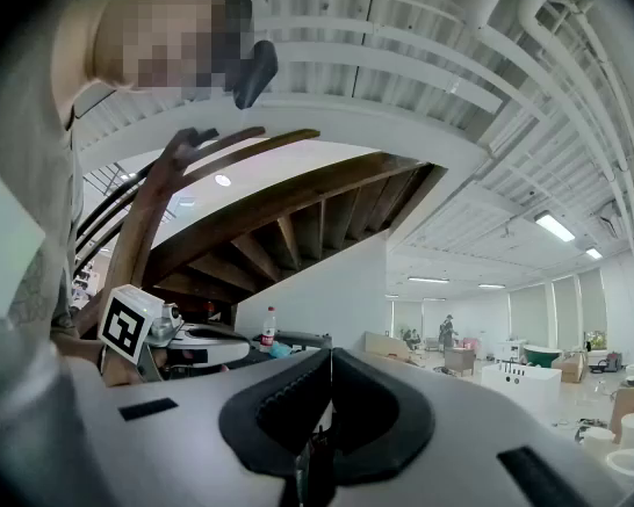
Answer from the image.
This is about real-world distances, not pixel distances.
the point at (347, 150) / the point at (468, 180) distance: 3.3 feet
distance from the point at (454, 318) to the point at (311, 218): 19.1 feet
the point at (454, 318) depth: 14.3 feet
